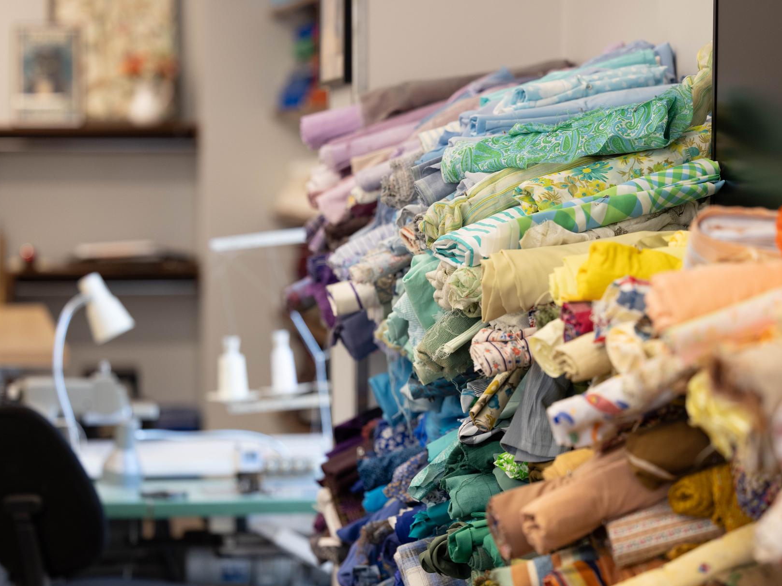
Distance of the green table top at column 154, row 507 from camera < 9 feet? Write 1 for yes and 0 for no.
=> 0
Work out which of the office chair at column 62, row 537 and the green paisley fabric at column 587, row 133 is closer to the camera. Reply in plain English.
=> That's the green paisley fabric.
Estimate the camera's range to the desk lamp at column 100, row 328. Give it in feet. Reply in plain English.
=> It's 14.0 feet away.
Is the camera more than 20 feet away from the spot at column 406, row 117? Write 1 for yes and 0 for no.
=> 0
